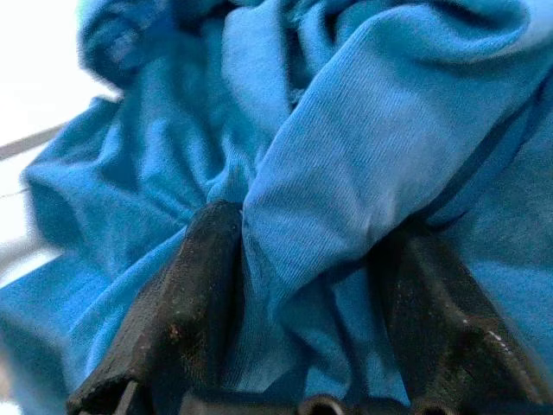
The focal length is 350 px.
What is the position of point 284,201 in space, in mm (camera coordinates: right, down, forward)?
(2, 0, 72)

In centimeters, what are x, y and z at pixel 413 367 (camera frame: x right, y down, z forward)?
(2.8, 3.2, 7.0)

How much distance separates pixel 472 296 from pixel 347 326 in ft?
0.106

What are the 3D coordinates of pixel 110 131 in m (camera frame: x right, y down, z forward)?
(-0.052, -0.023, 0.110)

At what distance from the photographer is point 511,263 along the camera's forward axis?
8.1 centimetres

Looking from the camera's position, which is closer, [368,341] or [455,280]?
[455,280]

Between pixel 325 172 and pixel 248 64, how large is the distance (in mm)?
41

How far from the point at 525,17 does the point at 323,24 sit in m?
0.040

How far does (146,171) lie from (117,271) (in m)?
0.029

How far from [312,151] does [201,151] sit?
0.047m

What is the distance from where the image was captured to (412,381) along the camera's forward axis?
7.1 centimetres

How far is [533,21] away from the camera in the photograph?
6.2cm

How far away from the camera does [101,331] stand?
85 mm

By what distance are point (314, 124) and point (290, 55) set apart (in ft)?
0.102

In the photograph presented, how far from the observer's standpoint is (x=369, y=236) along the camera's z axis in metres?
0.075

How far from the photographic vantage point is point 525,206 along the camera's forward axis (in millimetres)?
82

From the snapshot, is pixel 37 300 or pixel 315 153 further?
pixel 37 300

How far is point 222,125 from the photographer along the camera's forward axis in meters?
0.106

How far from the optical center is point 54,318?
0.313 feet

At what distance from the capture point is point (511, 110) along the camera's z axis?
0.076 meters
